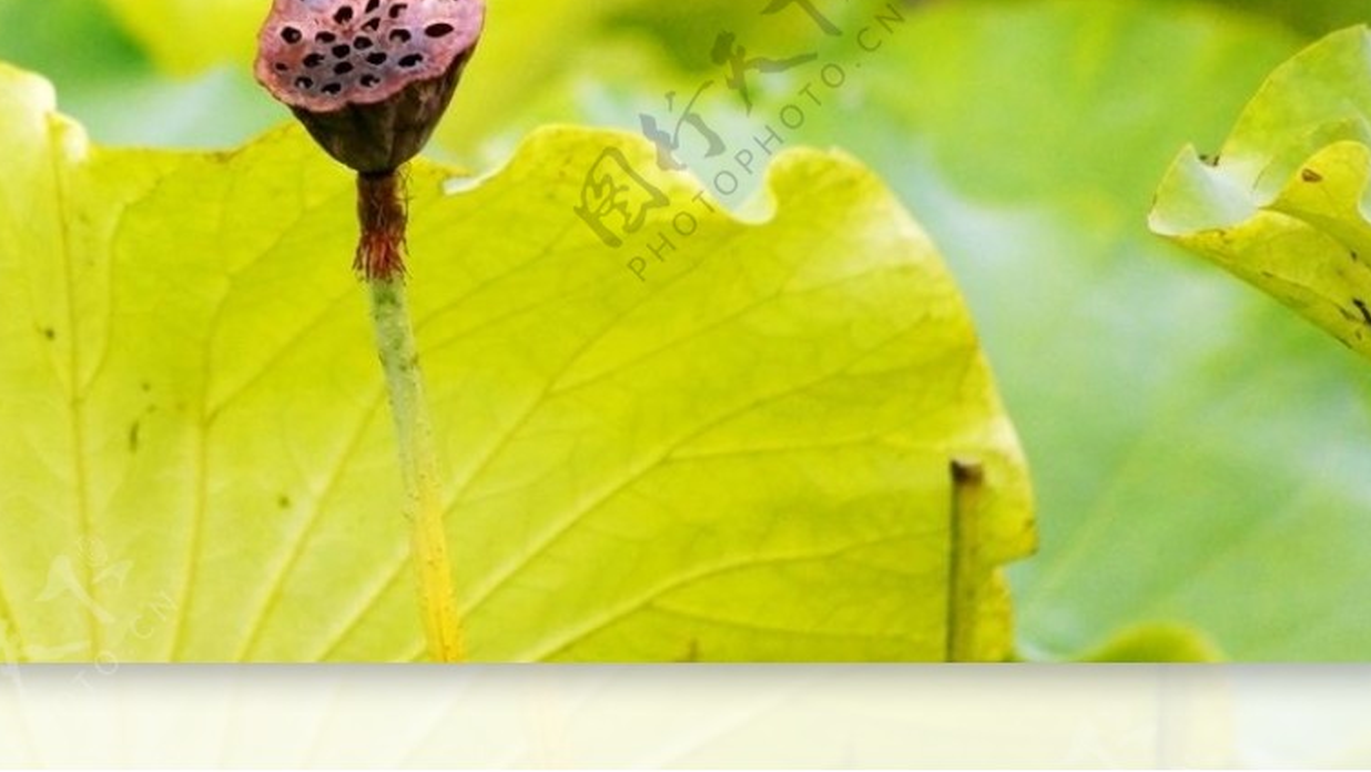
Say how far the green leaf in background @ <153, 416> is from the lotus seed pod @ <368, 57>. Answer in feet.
~0.9 ft
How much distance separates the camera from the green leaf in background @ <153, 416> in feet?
~5.4 ft
